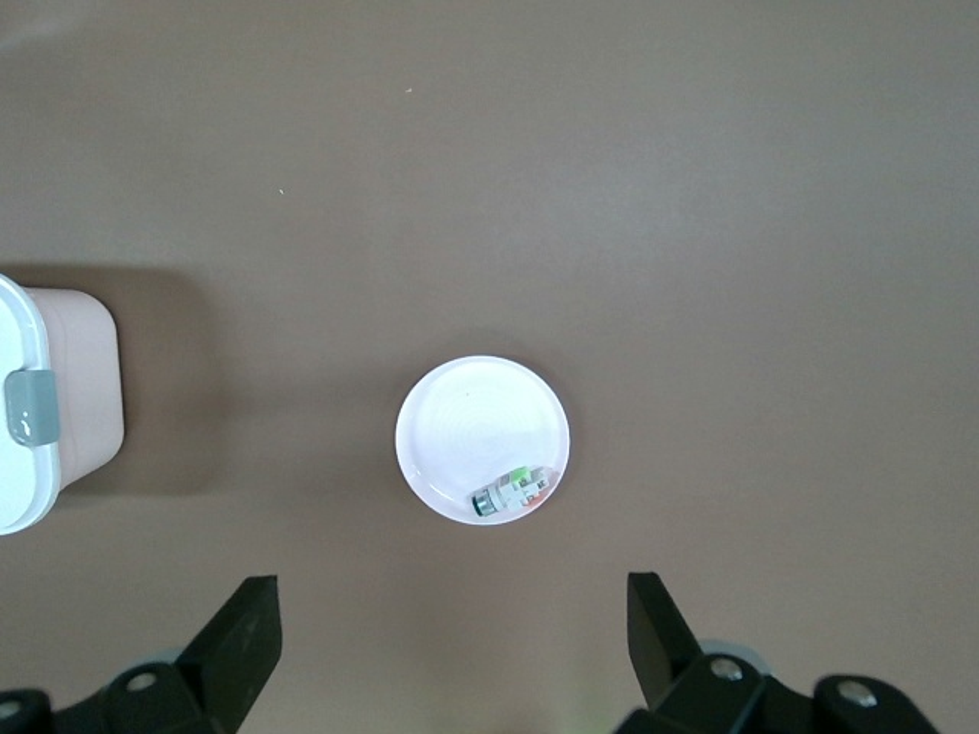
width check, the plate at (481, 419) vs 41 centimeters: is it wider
no
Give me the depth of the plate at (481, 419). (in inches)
25.1 inches
